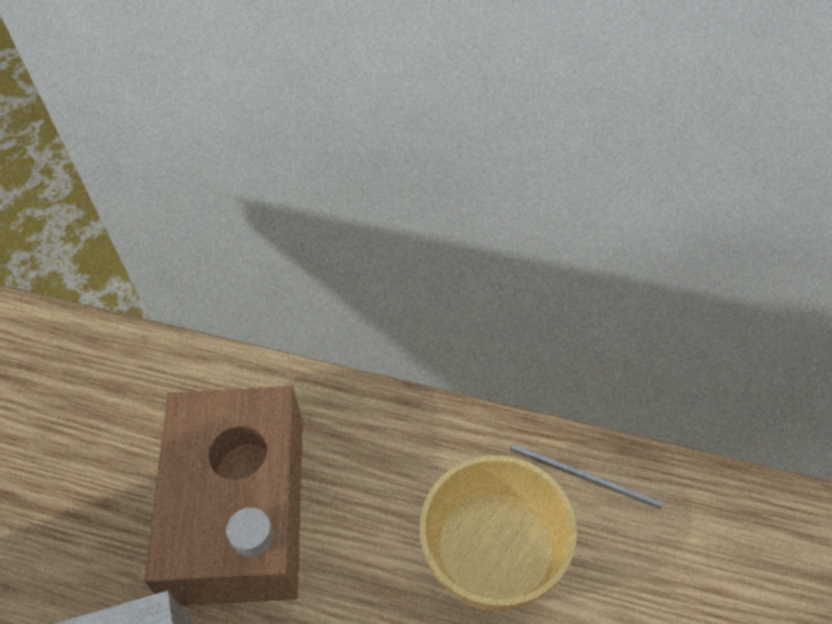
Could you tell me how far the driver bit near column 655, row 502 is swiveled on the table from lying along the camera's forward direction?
around 62°
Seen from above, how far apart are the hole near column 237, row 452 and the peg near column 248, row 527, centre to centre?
around 39 mm
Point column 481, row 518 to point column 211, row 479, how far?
around 116 mm
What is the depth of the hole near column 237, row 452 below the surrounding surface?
around 18 mm
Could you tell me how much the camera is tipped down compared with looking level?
around 56°
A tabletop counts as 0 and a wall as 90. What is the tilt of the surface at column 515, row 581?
around 0°
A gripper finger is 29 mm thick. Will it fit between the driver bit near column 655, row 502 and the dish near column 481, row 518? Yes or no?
no
